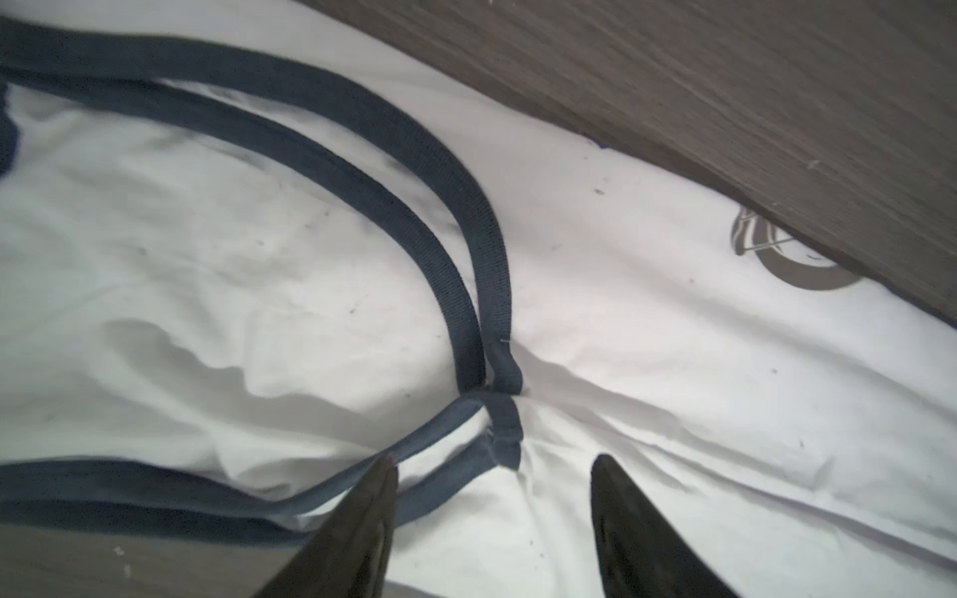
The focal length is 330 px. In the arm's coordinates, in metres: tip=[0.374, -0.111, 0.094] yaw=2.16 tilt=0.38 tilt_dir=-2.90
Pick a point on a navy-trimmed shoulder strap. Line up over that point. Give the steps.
Navy-trimmed shoulder strap: pixel (101, 73)
Where the gripper would land: (461, 379)
Offset right in the picture: about -0.145 m
Offset up in the picture: about 0.127 m
Picture right, in the arm's axes = (cos(yaw), sin(yaw)) = (cos(2.16), sin(2.16)) = (-0.556, 0.831)
Picture up, in the arm's axes = (-sin(yaw), cos(yaw)) = (-0.831, -0.556)
Move = offset right * picture right + offset up * picture up = -0.145 * (-0.556, 0.831) + 0.127 * (-0.831, -0.556) = (-0.025, -0.191) m
New position = tip + move = (0.374, -0.111) + (-0.025, -0.191) = (0.349, -0.302) m
Length of the move = sqrt((-0.025)^2 + (-0.191)^2) = 0.193 m
Lined up already (within 0.02 m)? 0.193 >= 0.02, so no
